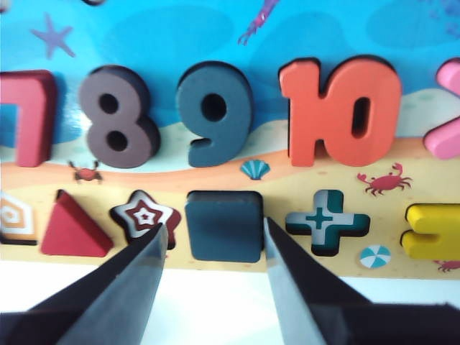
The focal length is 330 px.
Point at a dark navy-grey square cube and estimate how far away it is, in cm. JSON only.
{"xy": [223, 225], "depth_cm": 14.2}
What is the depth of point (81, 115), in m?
0.135
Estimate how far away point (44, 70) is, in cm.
12.8
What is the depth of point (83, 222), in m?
0.157
